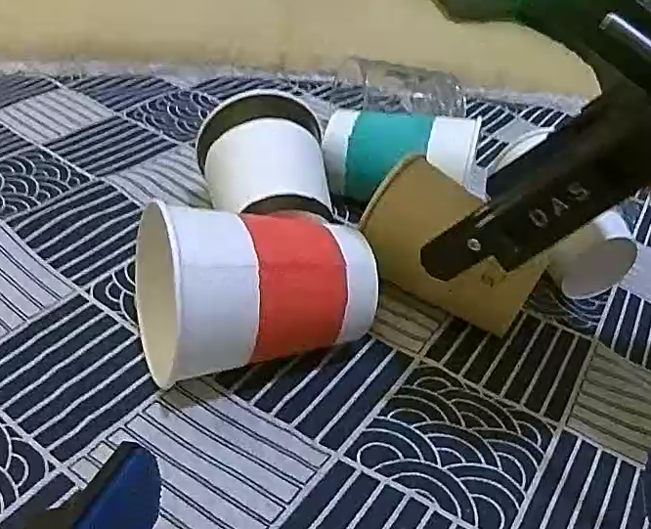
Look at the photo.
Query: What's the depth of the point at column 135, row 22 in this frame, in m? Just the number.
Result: 0.762
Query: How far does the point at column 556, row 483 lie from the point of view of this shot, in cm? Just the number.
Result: 23.1
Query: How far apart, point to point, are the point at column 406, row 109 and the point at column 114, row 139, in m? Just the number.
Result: 0.207
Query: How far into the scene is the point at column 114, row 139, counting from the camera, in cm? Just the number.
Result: 41.2
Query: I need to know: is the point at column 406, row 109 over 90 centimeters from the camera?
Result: No.
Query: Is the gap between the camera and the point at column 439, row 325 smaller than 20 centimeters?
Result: No.
